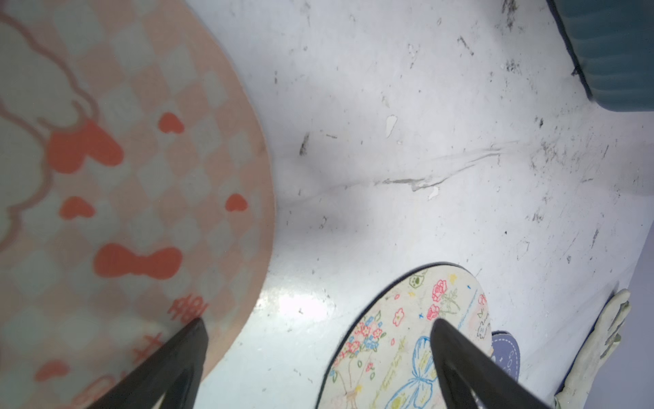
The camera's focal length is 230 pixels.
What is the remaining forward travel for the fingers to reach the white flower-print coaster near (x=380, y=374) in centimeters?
roughly 2.6 cm
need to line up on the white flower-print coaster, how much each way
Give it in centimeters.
3.8 cm right / 7.7 cm down
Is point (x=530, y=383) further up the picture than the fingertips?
no
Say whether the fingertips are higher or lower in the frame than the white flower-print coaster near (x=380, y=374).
higher
